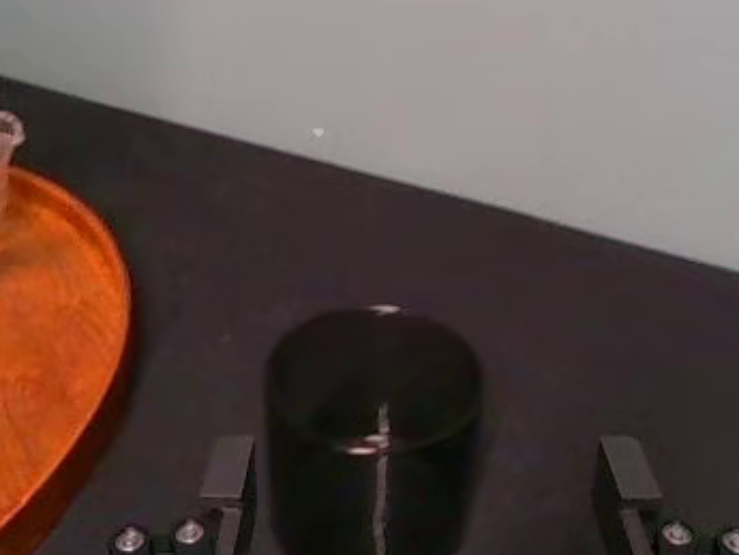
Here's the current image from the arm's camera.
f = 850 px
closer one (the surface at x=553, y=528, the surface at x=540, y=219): surface at x=553, y=528
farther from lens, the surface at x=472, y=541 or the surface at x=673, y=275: surface at x=673, y=275
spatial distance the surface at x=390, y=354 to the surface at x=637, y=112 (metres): 0.199
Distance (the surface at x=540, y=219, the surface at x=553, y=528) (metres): 0.205
